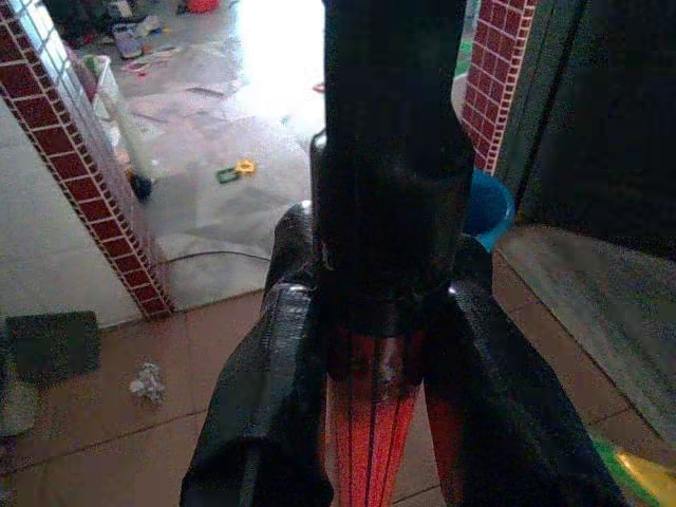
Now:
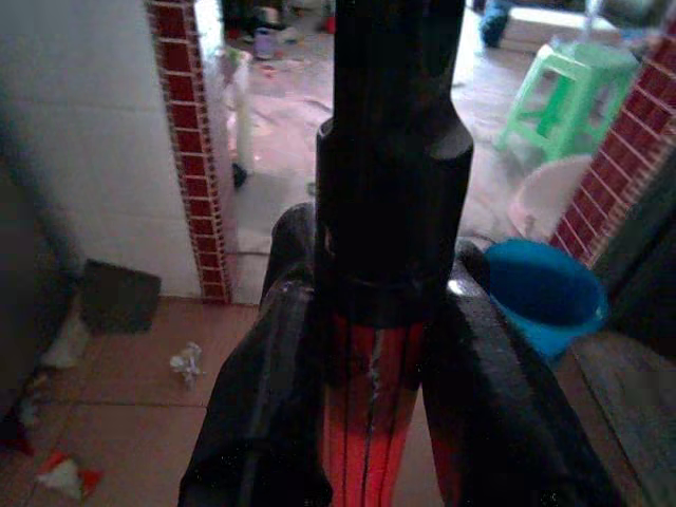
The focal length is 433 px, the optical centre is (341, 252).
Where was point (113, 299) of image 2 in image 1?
[49, 348]
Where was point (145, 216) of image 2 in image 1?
[51, 254]
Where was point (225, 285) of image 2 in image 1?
[162, 297]
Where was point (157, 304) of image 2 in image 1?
[100, 338]
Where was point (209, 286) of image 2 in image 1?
[148, 303]
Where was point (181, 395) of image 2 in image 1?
[151, 416]
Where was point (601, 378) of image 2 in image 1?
[529, 268]
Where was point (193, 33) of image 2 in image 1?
[29, 50]
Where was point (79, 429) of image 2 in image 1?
[58, 484]
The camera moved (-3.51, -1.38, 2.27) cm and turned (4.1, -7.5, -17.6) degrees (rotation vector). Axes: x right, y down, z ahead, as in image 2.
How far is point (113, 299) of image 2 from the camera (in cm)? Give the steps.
In image 1: (49, 348)
Lens distortion: small
Corrected for the turn = (49, 348) rotated by (-4.1, 7.5, 17.6) degrees = (104, 293)
Parallax in x = 104 − 113 = -9 px, too small to triangulate
Estimated depth ≈ 100.4 cm
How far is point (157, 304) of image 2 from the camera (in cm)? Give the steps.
In image 1: (100, 338)
Lens distortion: small
Corrected for the turn = (100, 338) rotated by (-4.1, 7.5, 17.6) degrees = (149, 299)
Parallax in x = 149 − 157 = -8 px, too small to triangulate
Estimated depth ≈ 107.5 cm
